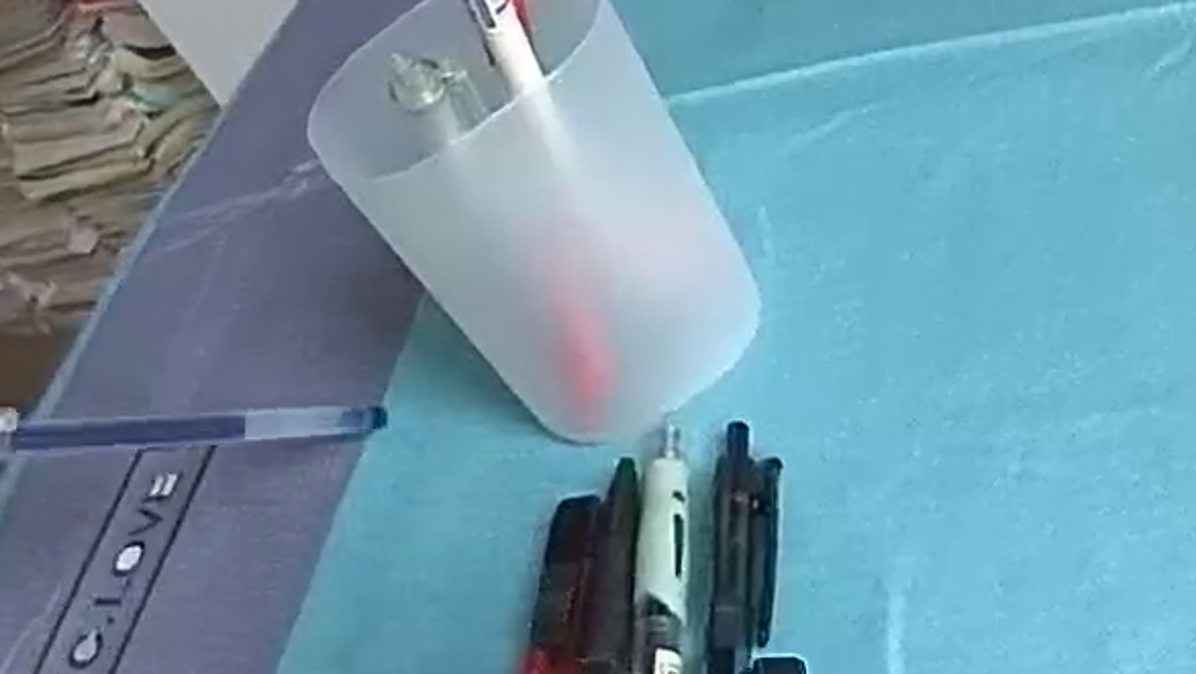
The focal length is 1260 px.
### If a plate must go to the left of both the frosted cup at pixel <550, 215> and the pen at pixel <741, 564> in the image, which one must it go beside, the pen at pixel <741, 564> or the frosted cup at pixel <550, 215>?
the frosted cup

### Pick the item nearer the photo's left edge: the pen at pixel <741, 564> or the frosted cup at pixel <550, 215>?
the frosted cup

